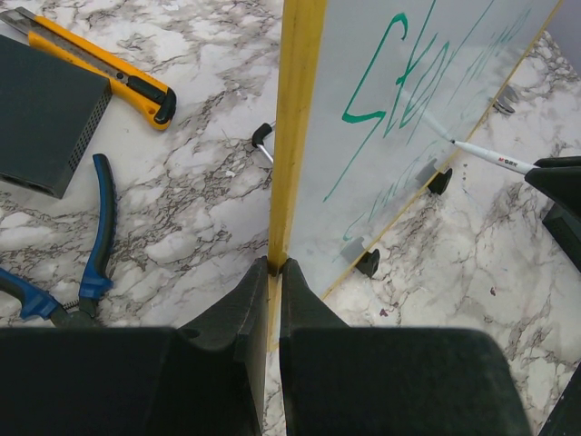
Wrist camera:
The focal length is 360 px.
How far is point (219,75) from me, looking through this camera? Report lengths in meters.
0.345 meters
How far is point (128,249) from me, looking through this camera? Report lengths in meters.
0.274 meters
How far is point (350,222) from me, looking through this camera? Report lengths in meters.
0.187 meters
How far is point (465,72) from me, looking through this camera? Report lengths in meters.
0.172 meters
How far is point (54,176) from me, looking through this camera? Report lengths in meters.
0.249 meters
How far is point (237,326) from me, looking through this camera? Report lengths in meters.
0.079 meters
